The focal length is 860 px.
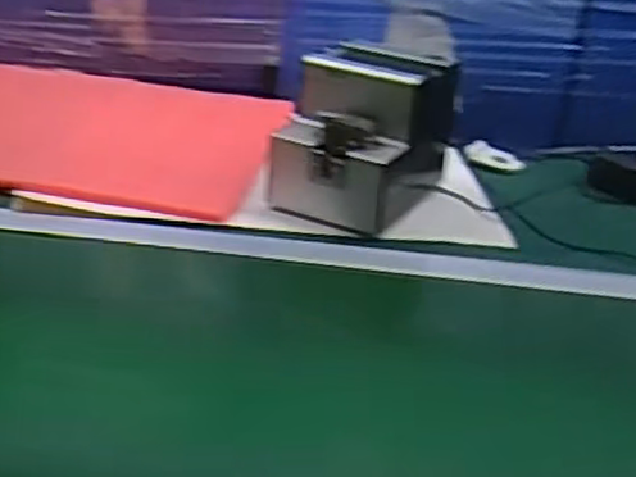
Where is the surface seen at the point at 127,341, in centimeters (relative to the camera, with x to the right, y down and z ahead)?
(-26.8, 14.5, 122.8)

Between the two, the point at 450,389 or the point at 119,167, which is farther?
the point at 450,389

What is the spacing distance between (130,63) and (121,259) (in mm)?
273

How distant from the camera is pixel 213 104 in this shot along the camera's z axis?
120.7 centimetres

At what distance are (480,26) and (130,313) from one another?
0.628 meters

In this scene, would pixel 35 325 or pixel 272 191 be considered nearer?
pixel 272 191

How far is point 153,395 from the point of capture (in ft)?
4.110

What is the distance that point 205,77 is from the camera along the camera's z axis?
120.8 cm

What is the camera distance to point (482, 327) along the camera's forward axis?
1393 millimetres

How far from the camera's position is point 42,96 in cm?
116.6

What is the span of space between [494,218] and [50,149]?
56.4 centimetres

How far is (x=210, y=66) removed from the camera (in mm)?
1200

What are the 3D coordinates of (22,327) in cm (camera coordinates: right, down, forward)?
(-39.1, 11.8, 115.6)

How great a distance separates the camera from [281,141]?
2.769ft

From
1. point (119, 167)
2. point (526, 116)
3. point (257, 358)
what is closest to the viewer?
point (119, 167)

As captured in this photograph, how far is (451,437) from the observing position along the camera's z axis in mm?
1401

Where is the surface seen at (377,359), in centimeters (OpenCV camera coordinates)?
(9.7, 19.7, 140.9)

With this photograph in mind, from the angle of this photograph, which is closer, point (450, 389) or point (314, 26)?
point (314, 26)

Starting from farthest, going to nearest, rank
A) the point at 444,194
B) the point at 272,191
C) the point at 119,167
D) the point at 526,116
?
the point at 526,116, the point at 119,167, the point at 444,194, the point at 272,191

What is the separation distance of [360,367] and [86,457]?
449 millimetres

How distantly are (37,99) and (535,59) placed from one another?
2.222 feet

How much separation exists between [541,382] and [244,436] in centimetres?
47.8

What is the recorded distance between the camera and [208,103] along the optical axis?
1205mm
